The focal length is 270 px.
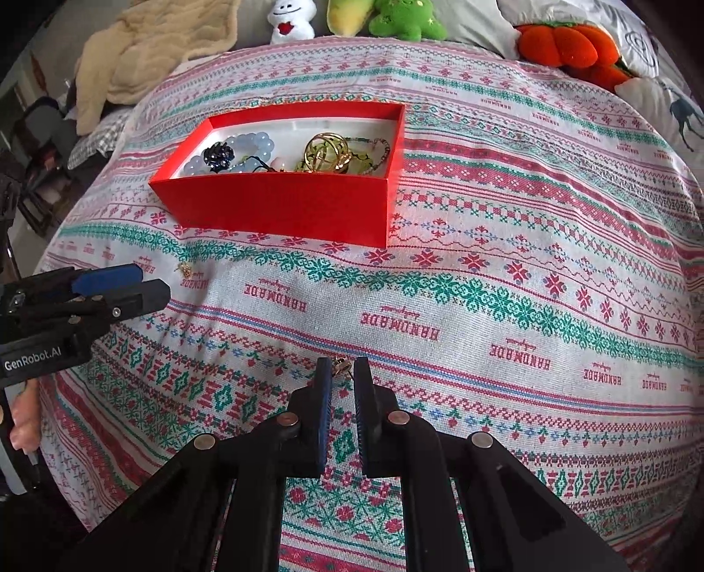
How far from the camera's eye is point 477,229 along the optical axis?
0.585ft

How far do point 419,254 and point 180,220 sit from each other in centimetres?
21.0

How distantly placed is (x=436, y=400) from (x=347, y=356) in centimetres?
5.5

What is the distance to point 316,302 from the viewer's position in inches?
6.25

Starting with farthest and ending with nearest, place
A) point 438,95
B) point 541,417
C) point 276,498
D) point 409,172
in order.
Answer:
point 438,95 → point 409,172 → point 541,417 → point 276,498

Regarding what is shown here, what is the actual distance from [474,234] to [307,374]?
149 millimetres

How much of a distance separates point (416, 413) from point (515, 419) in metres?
0.061

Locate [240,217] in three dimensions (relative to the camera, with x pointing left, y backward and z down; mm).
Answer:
(79, -189, -61)

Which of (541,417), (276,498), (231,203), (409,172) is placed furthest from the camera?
(409,172)

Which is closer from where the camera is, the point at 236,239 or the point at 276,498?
the point at 276,498

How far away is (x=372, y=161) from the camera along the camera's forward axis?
161 mm

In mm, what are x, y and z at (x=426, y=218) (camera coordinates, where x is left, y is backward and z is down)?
(-61, -189, -58)

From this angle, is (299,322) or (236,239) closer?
(299,322)

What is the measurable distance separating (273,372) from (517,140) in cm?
33.2

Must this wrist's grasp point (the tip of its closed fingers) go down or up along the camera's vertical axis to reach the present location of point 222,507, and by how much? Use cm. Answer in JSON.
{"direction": "down", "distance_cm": 2.2}

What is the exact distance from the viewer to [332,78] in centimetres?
30.3

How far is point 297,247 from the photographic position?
0.184m

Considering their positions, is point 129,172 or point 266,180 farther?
point 129,172

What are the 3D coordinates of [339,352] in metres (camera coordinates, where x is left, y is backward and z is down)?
(0.003, -0.152, 0.031)

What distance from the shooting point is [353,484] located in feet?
0.357

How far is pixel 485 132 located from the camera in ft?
0.740

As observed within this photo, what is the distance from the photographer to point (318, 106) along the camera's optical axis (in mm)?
183

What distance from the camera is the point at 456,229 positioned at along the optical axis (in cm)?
18.1

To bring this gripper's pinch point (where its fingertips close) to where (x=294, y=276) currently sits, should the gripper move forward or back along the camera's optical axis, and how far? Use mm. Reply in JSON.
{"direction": "forward", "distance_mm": 34}

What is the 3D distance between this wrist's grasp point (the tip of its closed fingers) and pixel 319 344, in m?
0.032

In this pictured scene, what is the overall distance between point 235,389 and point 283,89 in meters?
0.416

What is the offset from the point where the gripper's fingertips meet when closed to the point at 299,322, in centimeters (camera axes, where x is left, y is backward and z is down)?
(2.8, -3.3, -2.1)
